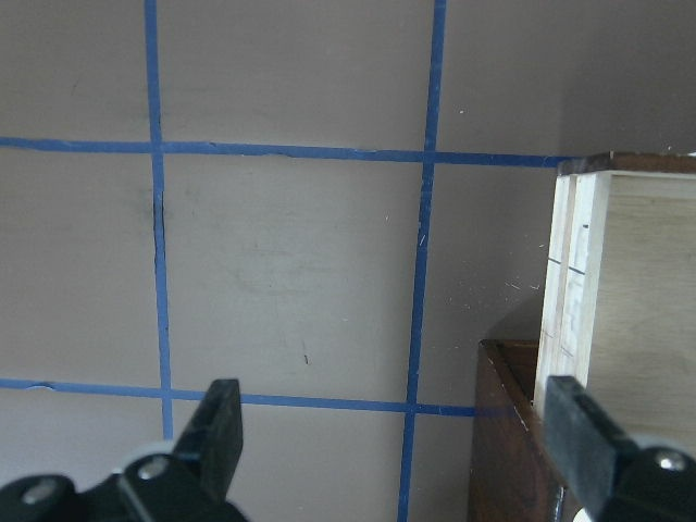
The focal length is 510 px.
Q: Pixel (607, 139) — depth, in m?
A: ~0.429 m
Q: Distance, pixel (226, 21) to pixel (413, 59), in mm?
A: ~159 mm
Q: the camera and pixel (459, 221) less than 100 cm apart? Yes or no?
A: yes
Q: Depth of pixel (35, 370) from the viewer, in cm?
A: ~49.8 cm
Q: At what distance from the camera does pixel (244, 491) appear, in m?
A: ~0.515 m
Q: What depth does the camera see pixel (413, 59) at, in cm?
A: ~42.2 cm
